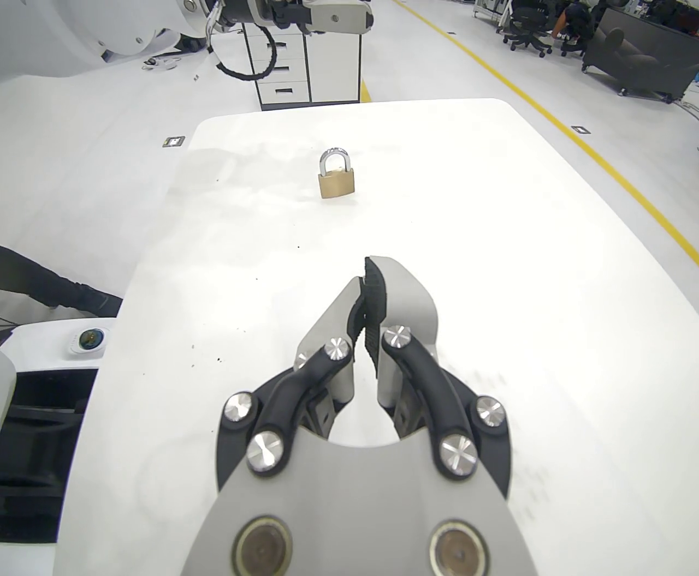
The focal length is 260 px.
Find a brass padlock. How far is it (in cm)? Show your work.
Position in the image: (336, 183)
Endpoints: (319, 175), (352, 169)
Span in the image = √((352 − 319)² + (175 − 169)²) = 34 px
Physical span ≈ 4.3 cm
Depth = focal length × physical span ÷ span in the image = 260 × 4.3 ÷ 34 = 32.9 cm
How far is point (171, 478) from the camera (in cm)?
17.6
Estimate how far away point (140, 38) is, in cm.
21.6
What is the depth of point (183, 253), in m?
0.30
